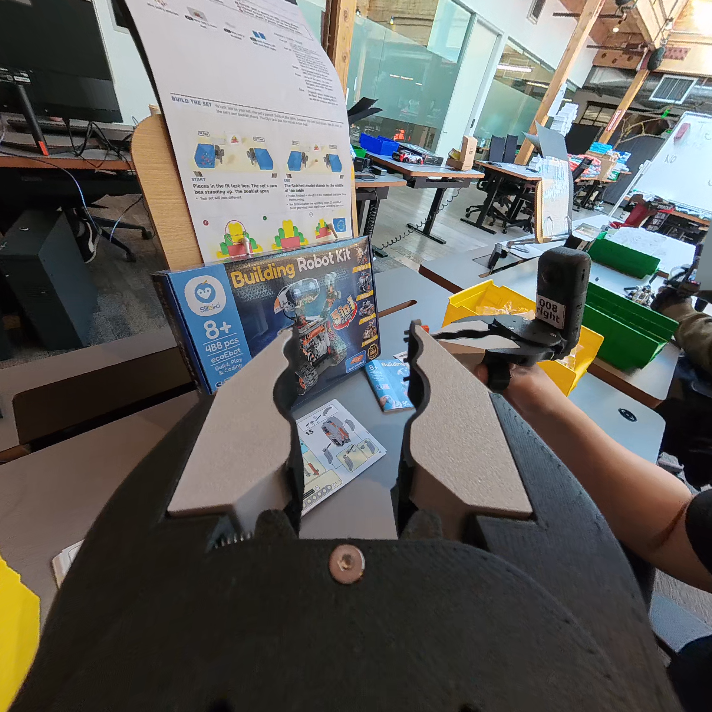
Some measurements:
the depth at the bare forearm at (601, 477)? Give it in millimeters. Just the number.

348

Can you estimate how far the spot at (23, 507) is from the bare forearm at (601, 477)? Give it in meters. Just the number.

0.647

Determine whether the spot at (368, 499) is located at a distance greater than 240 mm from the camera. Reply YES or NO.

YES

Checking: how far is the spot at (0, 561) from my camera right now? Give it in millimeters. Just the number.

223

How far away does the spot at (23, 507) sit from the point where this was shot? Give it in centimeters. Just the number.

32.3

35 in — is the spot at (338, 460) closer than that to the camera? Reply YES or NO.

YES

